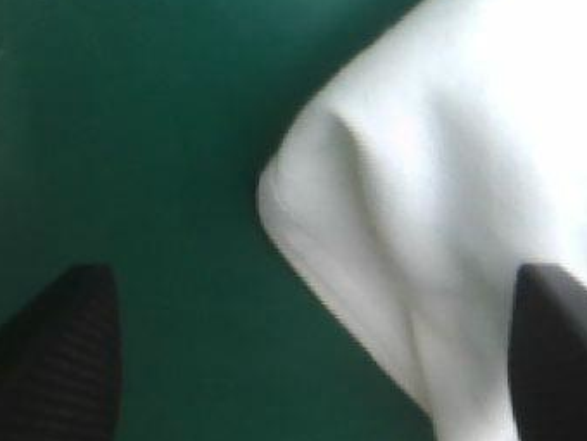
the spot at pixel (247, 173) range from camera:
15.8 cm
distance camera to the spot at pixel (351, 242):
15.6 cm
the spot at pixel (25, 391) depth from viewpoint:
8.9 cm
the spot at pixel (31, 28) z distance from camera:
14.1 cm
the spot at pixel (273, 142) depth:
15.6 cm
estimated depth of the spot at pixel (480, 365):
16.2 cm
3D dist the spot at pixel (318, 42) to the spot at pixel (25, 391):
8.3 cm
